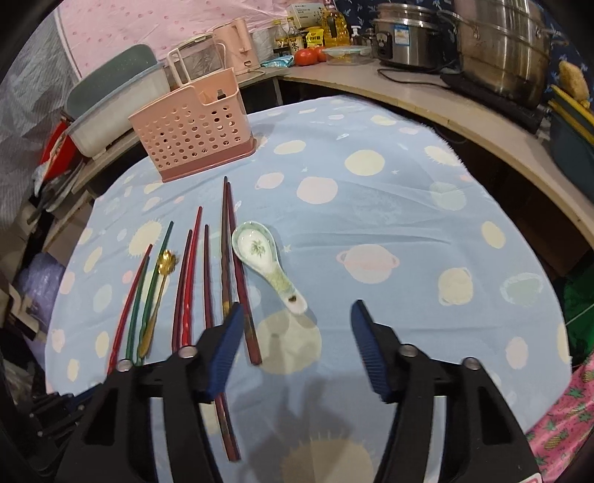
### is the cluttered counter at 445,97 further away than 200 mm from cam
Yep

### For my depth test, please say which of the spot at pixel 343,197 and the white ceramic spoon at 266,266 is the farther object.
spot at pixel 343,197

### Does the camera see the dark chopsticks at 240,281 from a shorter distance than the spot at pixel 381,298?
Nope

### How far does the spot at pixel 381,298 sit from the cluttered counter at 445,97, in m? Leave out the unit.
0.507

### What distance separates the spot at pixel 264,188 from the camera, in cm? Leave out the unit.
27.9

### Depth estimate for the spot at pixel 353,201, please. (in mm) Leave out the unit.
238

